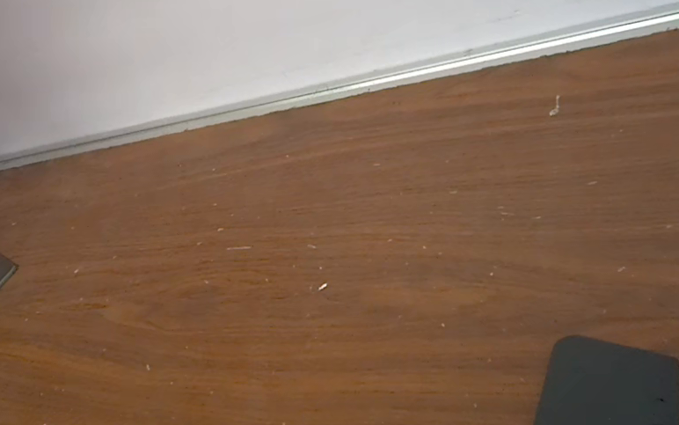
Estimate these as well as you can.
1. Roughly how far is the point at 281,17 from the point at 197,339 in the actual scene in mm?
The vector from the point at 281,17 to the point at 197,339 has a length of 255 mm.
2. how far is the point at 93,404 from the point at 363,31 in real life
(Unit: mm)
As the crow flies, the point at 363,31 to the point at 93,404 is 342 mm.
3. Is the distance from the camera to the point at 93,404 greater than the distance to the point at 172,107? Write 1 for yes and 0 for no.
0
